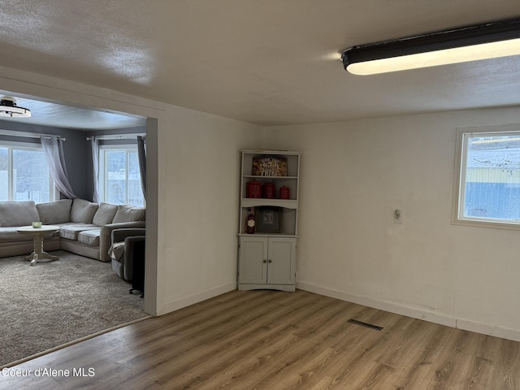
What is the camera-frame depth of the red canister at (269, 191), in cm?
475.8
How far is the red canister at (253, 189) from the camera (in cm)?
469.1
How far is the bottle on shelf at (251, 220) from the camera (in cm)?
473.8
